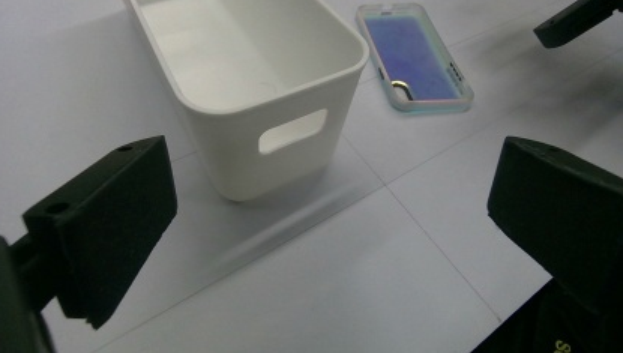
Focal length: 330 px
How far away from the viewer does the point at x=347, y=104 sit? about 17.6 cm
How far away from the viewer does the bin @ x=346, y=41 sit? about 17.4 cm
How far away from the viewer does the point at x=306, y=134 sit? about 18.2 cm
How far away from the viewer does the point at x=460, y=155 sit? about 25.1 cm
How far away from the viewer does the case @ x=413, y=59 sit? about 30.9 cm
